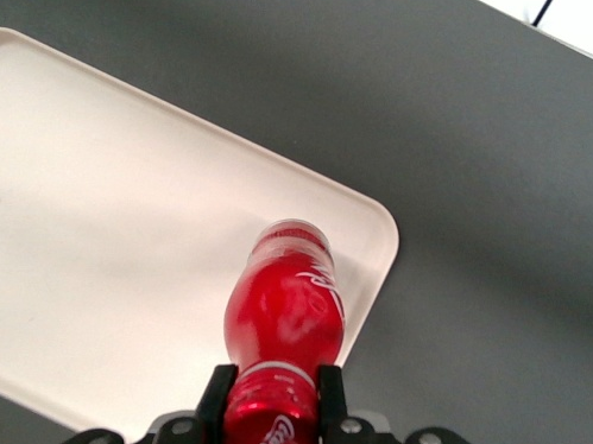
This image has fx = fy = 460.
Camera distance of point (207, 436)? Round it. Around 11 centimetres.
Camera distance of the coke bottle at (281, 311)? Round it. Around 15 centimetres.
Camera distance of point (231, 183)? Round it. Around 37 centimetres.
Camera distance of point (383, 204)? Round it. Around 37 centimetres.
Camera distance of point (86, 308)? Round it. Around 37 centimetres.
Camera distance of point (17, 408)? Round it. Around 37 centimetres.
